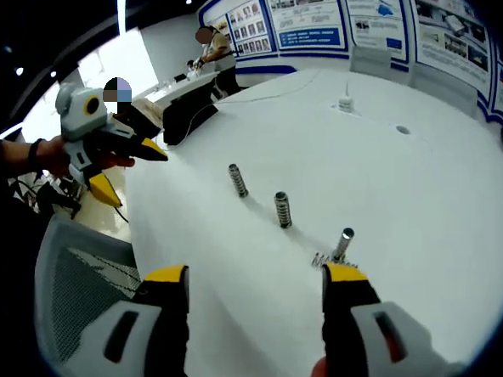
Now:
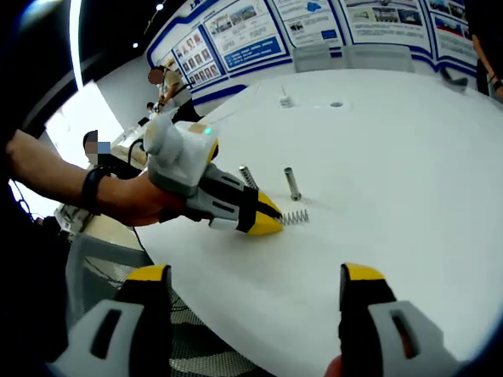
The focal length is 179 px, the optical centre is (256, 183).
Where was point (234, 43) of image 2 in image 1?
[293, 23]
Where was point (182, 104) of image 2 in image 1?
[224, 70]
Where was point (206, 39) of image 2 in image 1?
[264, 11]
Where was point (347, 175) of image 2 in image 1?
[403, 245]
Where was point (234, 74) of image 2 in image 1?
[285, 53]
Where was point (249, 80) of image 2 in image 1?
[299, 64]
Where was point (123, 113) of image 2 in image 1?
[162, 65]
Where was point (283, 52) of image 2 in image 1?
[342, 46]
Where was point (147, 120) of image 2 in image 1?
[184, 77]
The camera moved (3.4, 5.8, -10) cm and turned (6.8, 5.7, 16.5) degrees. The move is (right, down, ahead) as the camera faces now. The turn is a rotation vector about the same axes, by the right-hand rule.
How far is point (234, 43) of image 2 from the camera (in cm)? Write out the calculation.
Match in image 1: (293, 23)
Lens distortion: too large to triangulate
Estimated depth: about 204.4 cm
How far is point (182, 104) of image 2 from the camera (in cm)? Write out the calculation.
Match in image 1: (224, 70)
Lens distortion: too large to triangulate
Estimated depth: about 208.9 cm
